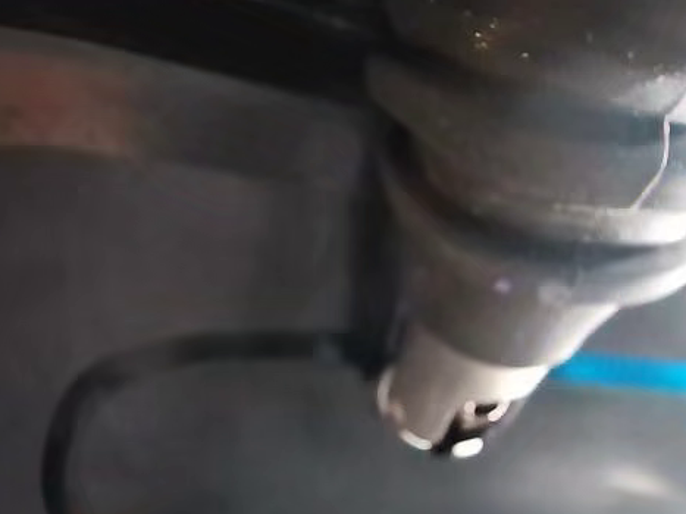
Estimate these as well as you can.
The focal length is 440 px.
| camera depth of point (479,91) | 7 centimeters |
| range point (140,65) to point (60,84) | 2 centimeters |
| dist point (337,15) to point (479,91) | 6 centimeters |
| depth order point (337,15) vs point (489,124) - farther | Point (337,15) |
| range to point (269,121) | 13 centimeters |
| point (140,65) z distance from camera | 12 centimeters |
